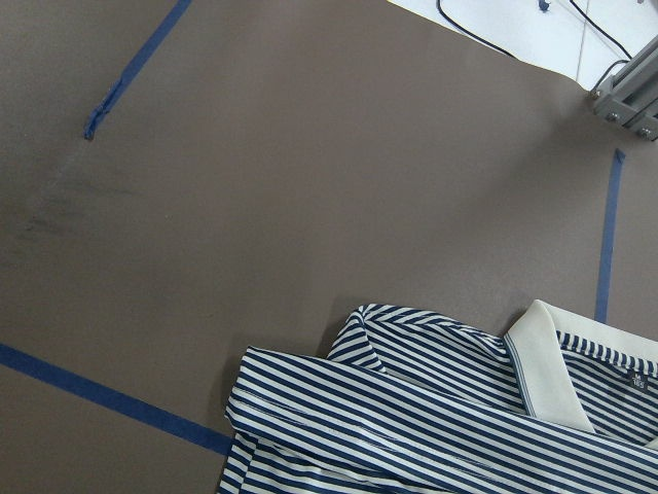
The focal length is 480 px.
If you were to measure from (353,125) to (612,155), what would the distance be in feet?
0.792

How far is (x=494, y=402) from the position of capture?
0.313m

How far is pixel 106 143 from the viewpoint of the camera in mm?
332

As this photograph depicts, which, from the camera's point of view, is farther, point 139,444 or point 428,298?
point 428,298

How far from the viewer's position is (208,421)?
27.8 cm

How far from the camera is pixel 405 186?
0.371 meters

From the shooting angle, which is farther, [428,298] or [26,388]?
[428,298]

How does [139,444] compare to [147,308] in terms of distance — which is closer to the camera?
[139,444]

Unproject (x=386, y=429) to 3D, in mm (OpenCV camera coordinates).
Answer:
(33, 105, 280)

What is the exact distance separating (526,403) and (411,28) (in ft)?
1.097

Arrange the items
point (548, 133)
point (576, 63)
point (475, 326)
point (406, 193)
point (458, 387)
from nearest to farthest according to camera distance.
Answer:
point (458, 387)
point (475, 326)
point (406, 193)
point (548, 133)
point (576, 63)

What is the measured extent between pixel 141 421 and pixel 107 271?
9.4 cm

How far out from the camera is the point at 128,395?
27.5cm

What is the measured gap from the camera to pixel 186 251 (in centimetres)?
31.5

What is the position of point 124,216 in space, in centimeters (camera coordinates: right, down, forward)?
(-13.5, -2.2, 31.5)

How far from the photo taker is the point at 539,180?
0.402 m

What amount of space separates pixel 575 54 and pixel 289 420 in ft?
2.061

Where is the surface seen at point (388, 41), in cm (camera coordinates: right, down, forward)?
(5.2, -18.6, 42.7)

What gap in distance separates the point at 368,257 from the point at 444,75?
0.196 metres

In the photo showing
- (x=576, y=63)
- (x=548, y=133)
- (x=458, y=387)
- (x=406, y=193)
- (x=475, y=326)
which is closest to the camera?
(x=458, y=387)

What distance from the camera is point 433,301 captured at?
338mm

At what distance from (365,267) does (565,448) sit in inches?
6.68

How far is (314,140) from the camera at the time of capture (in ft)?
1.213
